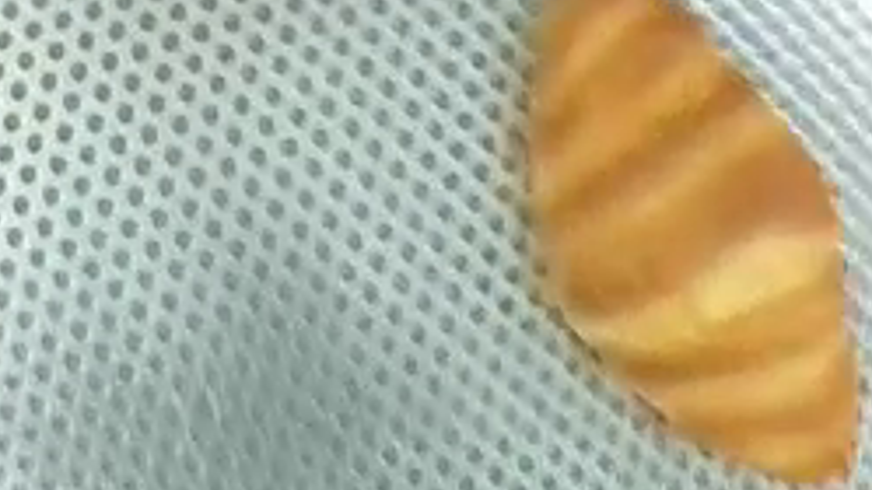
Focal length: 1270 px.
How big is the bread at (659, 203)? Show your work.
Actual span ~ 12.2 cm
Edges: (535, 60), (857, 430)
Apparent span = sqrt((857 - 535)**2 + (430 - 60)**2) = 490 px
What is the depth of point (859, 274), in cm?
33.5
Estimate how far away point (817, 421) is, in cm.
29.6
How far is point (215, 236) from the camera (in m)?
0.32
